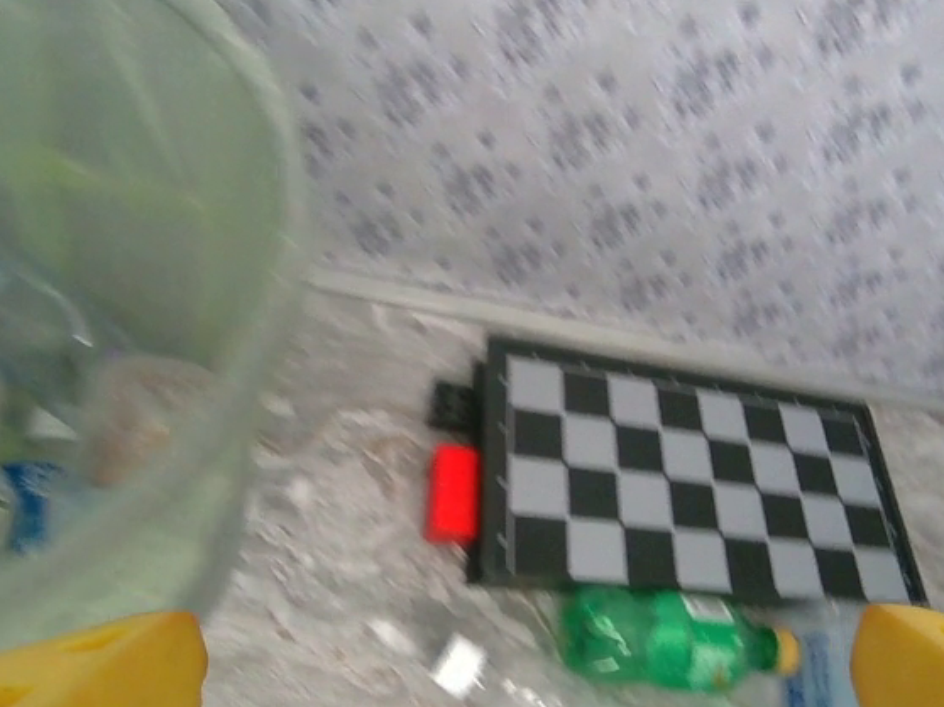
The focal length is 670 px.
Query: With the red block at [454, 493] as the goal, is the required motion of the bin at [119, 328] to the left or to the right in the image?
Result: Right.
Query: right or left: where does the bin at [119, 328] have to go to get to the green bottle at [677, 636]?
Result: Right.
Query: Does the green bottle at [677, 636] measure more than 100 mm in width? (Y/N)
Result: N.
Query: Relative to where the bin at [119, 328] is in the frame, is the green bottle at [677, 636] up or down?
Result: Down.
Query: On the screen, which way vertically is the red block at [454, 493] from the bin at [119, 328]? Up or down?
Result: Down.
